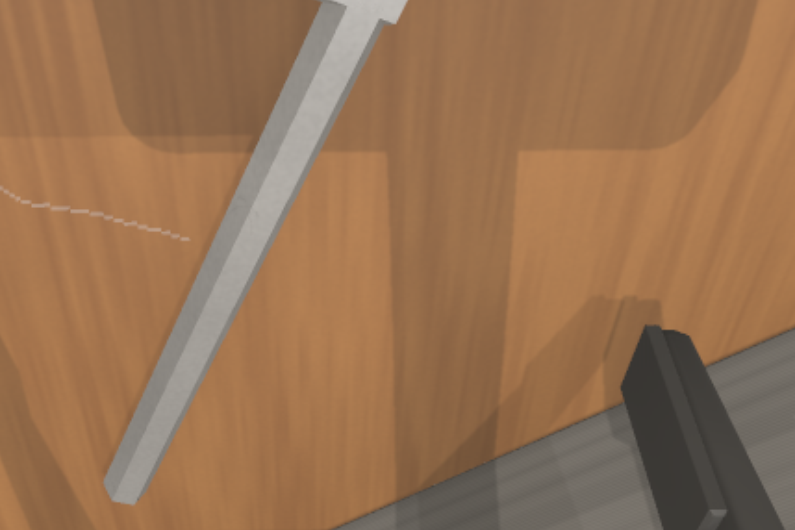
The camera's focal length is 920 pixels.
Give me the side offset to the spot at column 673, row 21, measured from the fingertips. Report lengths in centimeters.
Right: 3.8 cm
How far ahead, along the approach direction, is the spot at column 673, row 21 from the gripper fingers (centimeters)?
Approx. 1.2 cm
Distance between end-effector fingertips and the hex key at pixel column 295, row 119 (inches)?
Approx. 1.2 in
